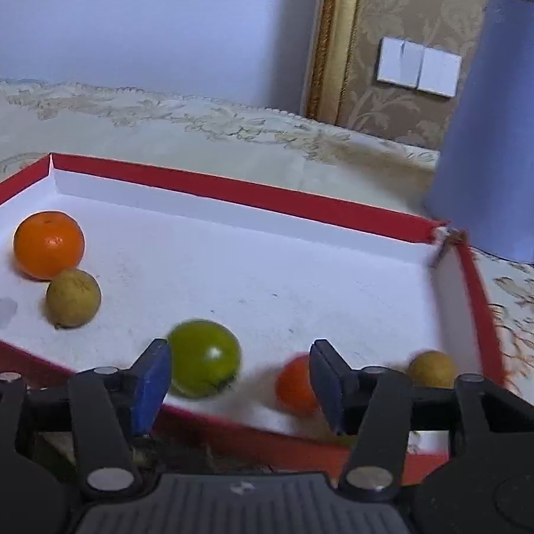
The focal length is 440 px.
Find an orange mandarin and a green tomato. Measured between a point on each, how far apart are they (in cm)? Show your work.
Orange mandarin: pixel (48, 243), depth: about 22.9 cm
Green tomato: pixel (203, 356), depth: about 17.8 cm
Offset across the image: about 10.3 cm
Depth offset = 22.9 - 17.8 = 5.1 cm
Straight-line distance = sqrt(offset across the image^2 + depth offset^2) = sqrt(10.3^2 + 5.1^2) = 11.5 cm
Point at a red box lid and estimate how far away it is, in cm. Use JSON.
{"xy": [246, 189], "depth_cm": 31.0}
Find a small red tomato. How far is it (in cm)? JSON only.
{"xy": [295, 385], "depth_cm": 18.1}
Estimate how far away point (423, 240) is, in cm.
29.4
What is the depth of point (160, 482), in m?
0.056
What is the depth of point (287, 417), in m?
0.185
